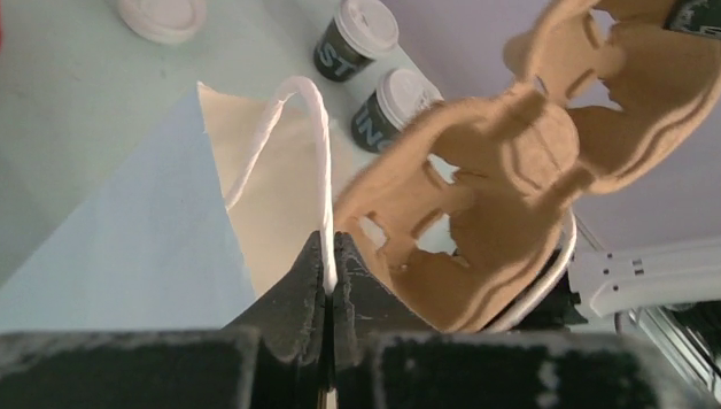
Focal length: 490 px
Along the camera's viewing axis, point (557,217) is 0.229 meters out.
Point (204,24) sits 0.575 meters from the camera.
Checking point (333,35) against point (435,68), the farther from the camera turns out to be point (435,68).
